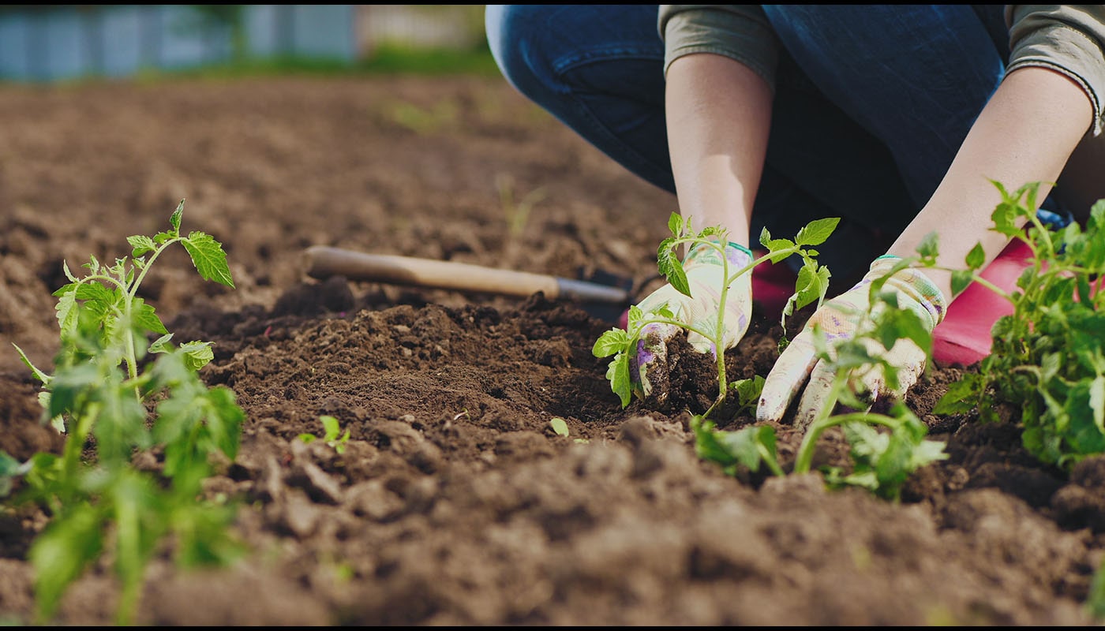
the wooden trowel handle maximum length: 29 cm
